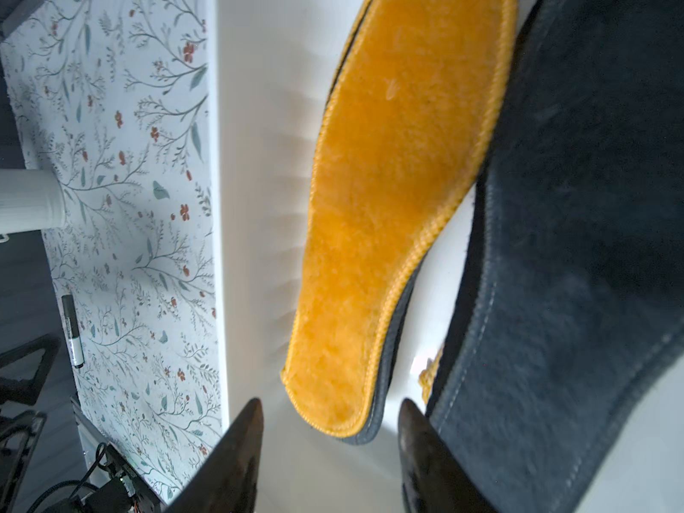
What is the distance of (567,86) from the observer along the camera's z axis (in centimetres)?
9.6

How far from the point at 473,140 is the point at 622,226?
0.174ft

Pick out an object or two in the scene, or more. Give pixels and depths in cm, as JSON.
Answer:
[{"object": "marker", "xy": [72, 331], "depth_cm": 53.0}, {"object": "dark grey insole", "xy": [601, 222], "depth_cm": 9.6}, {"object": "orange insole", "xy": [387, 199], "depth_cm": 13.0}]

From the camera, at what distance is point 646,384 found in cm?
9.9

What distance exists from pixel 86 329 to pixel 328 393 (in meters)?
0.576

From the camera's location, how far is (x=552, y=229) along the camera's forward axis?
0.340 feet

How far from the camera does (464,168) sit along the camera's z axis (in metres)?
0.113

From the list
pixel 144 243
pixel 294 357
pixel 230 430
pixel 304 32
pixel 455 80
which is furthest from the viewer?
pixel 144 243

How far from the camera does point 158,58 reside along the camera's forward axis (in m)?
0.253

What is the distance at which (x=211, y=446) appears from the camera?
1.156ft

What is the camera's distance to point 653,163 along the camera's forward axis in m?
0.088

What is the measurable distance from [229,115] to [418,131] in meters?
0.088

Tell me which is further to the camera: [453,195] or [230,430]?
[453,195]

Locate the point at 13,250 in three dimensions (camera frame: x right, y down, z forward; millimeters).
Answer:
(-670, -12, 562)

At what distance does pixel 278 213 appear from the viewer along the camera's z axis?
175mm

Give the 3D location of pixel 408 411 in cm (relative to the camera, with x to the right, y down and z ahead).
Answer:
(1.9, 4.3, 8.7)

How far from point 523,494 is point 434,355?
2.58 inches

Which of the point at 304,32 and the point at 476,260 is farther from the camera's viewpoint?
the point at 304,32
